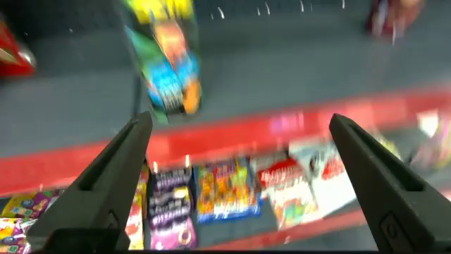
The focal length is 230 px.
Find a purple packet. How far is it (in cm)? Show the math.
Location: (174, 237)
Endpoints: (151, 235), (194, 232)
Size in pixels = √((194 - 151)² + (235 - 232)²) = 43 px
Actual size ≈ 10.5 cm
Distance from the camera = focal length · actual size / size in pixels = 230 · 10.5 / 43 = 56.2 cm
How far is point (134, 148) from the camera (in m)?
0.101
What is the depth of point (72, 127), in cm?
25.8
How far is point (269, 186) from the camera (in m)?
0.619
